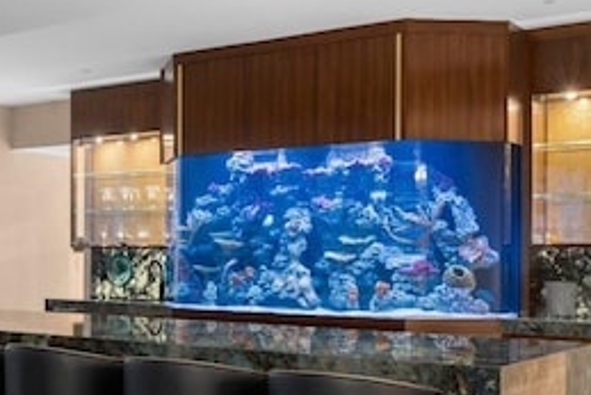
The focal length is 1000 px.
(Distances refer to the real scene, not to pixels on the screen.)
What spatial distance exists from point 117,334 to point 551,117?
137 inches

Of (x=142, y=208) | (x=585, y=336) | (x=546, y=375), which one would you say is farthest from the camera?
(x=142, y=208)

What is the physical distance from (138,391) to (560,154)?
375 centimetres

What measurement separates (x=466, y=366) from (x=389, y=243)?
10.1 ft

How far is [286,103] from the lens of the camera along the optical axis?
6833 millimetres

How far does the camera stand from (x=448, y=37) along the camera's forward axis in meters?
6.34

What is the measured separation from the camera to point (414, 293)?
6.42m

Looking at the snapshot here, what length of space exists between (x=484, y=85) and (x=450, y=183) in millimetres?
635

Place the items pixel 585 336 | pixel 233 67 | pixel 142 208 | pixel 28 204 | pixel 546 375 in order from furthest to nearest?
pixel 28 204 → pixel 142 208 → pixel 233 67 → pixel 585 336 → pixel 546 375

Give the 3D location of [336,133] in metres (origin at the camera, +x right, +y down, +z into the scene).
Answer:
(0.26, -0.41, 6.60)

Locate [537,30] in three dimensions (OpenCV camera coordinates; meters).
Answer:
(1.51, -1.04, 6.57)

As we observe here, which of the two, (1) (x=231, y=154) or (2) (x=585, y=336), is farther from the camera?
(1) (x=231, y=154)

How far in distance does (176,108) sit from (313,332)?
10.5ft

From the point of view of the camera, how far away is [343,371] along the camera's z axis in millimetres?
3722

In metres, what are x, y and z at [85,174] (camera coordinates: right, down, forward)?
(-1.83, -0.20, 8.59)

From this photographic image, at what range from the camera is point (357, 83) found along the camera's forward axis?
6.50m

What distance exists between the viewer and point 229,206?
731cm

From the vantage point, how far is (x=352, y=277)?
6.75 metres

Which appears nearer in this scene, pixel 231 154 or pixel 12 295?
pixel 231 154

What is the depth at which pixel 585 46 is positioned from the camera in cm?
649

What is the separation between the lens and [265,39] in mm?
6917

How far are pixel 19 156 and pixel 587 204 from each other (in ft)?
18.6

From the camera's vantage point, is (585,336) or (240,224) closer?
(585,336)
